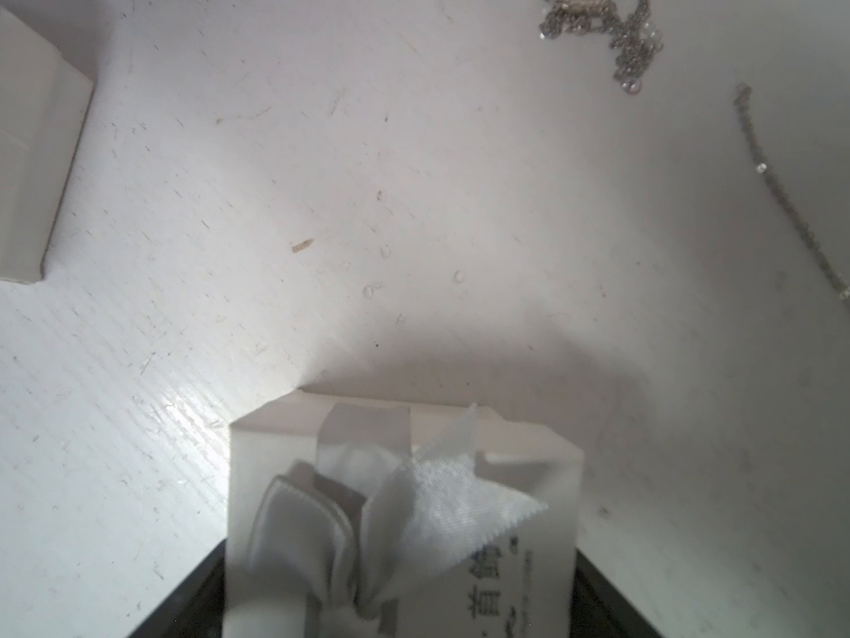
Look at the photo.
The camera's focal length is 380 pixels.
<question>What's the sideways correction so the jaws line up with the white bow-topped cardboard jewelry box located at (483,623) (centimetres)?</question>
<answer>right: 1.8</answer>
